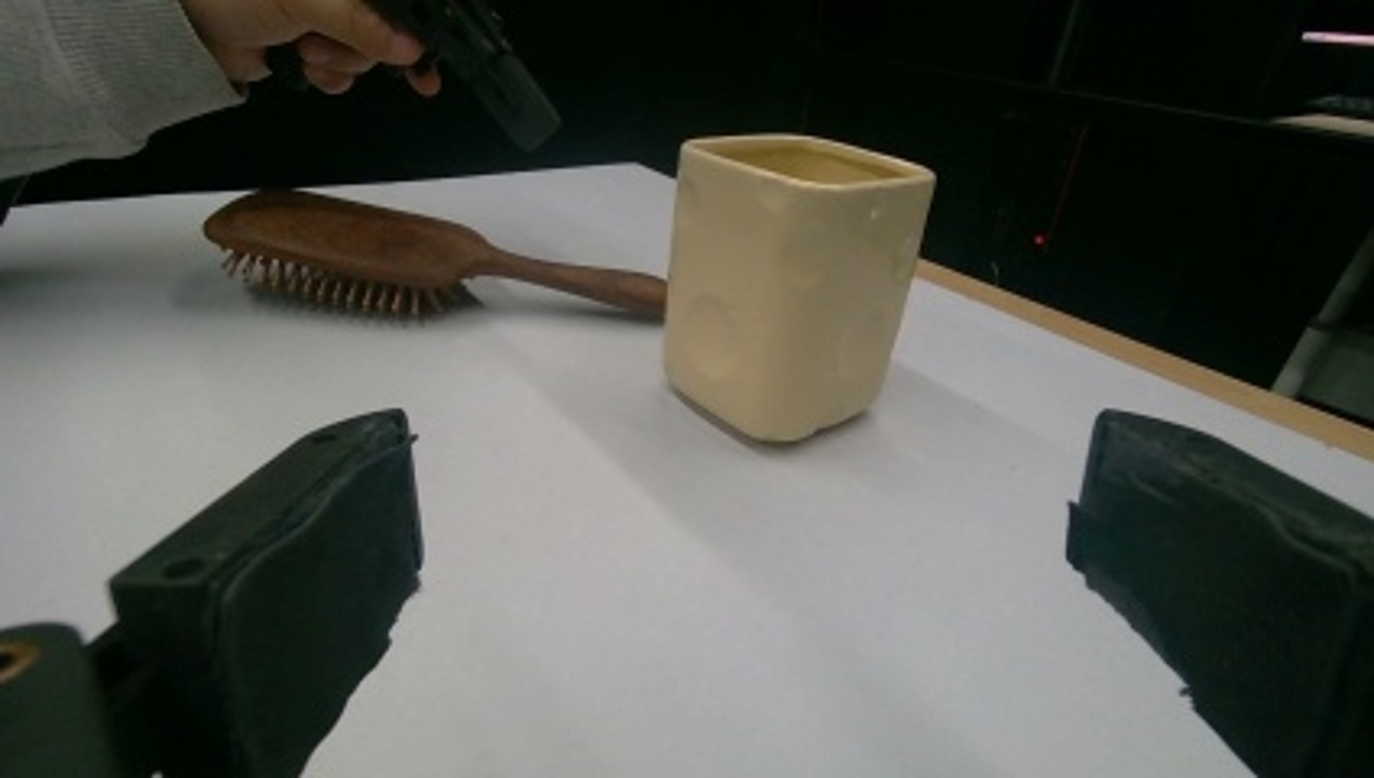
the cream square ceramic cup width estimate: 95 mm.
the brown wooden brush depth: 352 mm.
